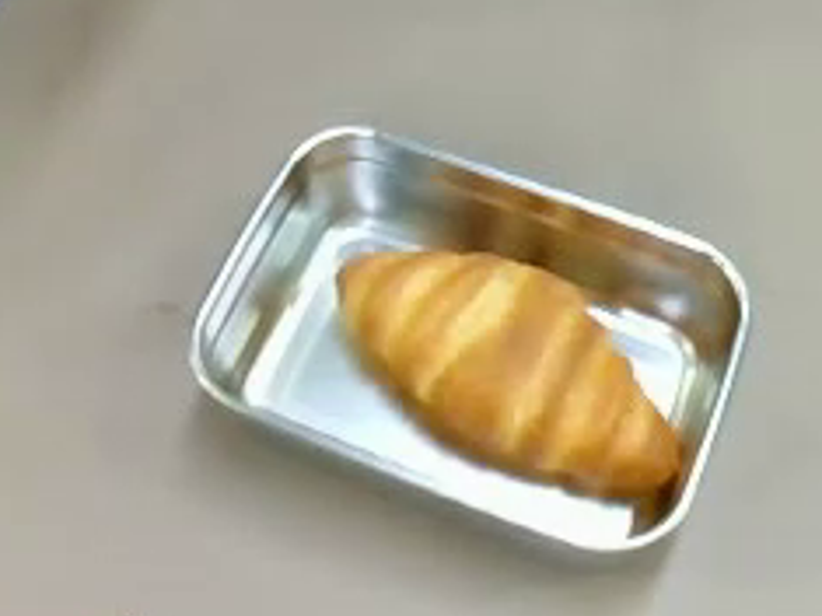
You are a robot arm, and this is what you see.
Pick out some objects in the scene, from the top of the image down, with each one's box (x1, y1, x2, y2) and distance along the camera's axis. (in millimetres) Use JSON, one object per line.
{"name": "rectangular metal tray", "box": [192, 126, 749, 556], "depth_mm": 496}
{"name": "croissant", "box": [339, 252, 682, 500], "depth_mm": 457}

